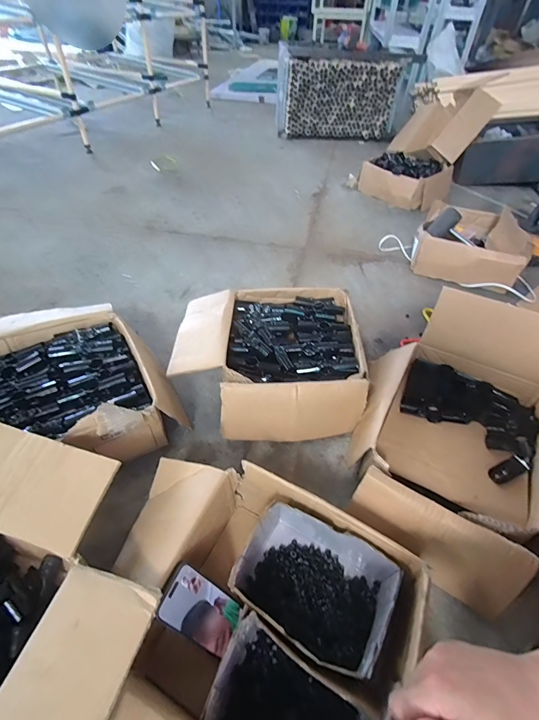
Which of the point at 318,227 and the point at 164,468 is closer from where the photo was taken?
the point at 164,468

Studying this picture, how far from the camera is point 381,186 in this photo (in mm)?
1663

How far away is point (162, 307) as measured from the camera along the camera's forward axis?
108.6 centimetres

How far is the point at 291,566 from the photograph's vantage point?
579 mm

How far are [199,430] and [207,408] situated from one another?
0.06 meters

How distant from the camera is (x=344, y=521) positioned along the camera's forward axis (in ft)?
1.78

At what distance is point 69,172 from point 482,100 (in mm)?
2084

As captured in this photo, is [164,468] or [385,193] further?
[385,193]

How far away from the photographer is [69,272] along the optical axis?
46.60 inches

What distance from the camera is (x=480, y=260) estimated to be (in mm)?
1113

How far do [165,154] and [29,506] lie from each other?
216.7cm

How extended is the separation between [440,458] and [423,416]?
0.09 meters

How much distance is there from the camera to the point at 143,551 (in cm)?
51.7

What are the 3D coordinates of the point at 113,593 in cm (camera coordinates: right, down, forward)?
(-19.5, 29.0, 44.3)

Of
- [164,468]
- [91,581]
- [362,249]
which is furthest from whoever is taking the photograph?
[362,249]

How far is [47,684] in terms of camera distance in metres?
0.38

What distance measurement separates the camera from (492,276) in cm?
113.1

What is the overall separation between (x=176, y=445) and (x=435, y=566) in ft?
1.71

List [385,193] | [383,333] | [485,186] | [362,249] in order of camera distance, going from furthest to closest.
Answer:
[485,186] → [385,193] → [362,249] → [383,333]

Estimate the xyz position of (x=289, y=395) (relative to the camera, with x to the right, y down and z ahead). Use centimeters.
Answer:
(4.1, 7.3, 72.6)

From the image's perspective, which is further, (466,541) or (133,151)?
(133,151)

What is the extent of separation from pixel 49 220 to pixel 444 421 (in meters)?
1.63

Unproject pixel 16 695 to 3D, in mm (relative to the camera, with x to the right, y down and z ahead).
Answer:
(-268, 356, 378)
